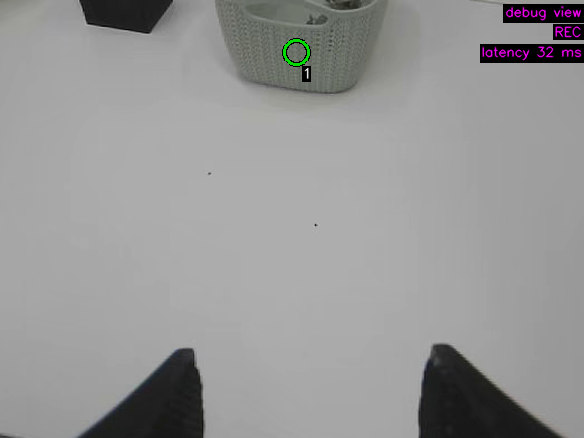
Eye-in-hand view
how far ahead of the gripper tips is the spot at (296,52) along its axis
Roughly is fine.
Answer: about 41 centimeters
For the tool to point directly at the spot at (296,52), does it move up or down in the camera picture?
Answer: up
